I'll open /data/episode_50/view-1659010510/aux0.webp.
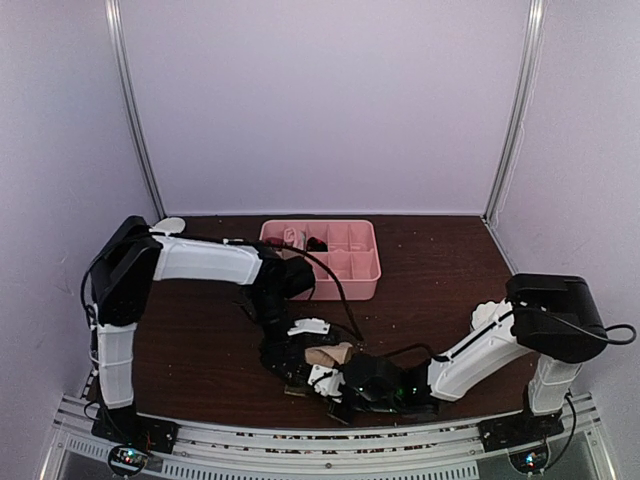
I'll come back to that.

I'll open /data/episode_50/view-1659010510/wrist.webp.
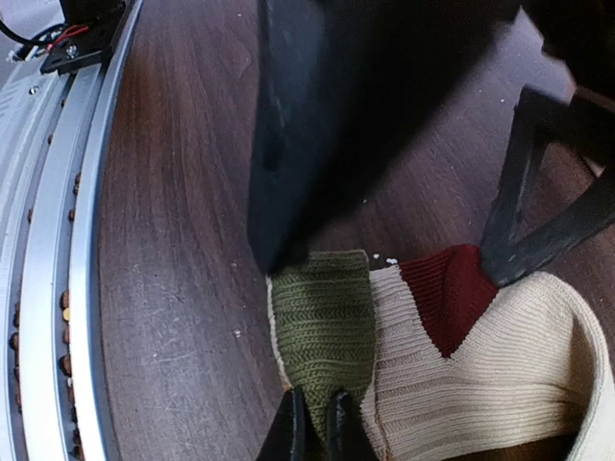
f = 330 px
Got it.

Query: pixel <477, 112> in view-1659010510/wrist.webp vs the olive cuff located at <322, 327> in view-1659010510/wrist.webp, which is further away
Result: pixel <477, 112> in view-1659010510/wrist.webp
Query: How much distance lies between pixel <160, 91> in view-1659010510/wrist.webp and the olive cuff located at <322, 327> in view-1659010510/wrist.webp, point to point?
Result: 18.3 centimeters
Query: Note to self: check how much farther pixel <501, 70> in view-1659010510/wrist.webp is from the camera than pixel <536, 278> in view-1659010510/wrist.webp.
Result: 14.9 centimeters
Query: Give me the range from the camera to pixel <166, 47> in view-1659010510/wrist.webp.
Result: 22.0 centimeters
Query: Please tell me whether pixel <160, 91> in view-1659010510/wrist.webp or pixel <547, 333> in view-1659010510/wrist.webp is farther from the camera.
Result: pixel <160, 91> in view-1659010510/wrist.webp
